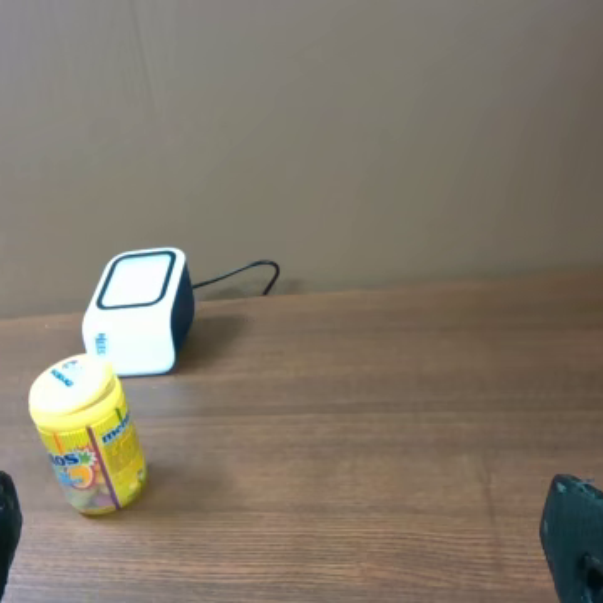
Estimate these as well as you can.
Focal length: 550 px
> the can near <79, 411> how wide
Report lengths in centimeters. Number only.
5.2
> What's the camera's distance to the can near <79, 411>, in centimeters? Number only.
32.6
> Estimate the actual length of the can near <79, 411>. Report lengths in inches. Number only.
4.1
